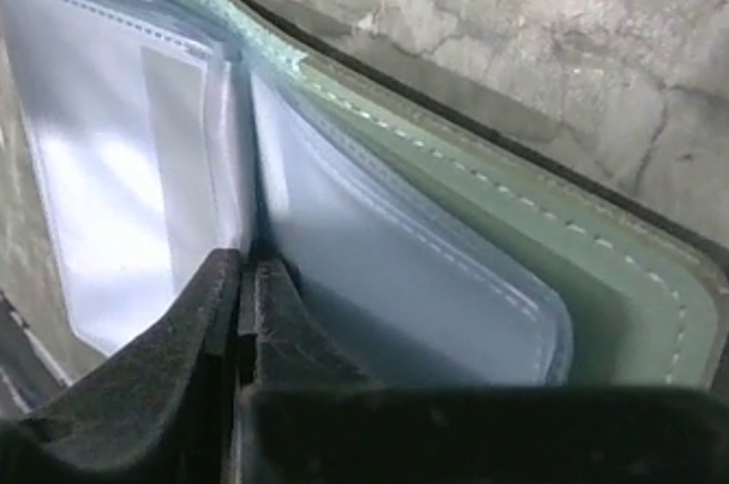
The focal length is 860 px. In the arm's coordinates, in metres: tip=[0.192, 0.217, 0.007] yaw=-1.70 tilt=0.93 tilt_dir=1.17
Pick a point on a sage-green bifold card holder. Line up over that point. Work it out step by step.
Sage-green bifold card holder: at (193, 134)
Going straight down, the gripper lands at: (277, 253)
Error right in the image ≈ -0.016 m
Error up in the image ≈ 0.019 m
Image right, in the arm's axes = (cos(yaw), sin(yaw)) = (cos(-1.70), sin(-1.70)) = (-0.129, -0.992)
Image up, in the arm's axes = (-sin(yaw), cos(yaw)) = (0.992, -0.129)
Move = error right × image right + error up × image up = -0.016 × (-0.129, -0.992) + 0.019 × (0.992, -0.129) = (0.021, 0.013) m
Target = tip + move = (0.192, 0.217) + (0.021, 0.013) = (0.213, 0.230) m
Distance to move = √(0.021² + 0.013²) = 0.025 m
Lined up before the move (within 0.02 m)? 0.025 ≥ 0.02, so no
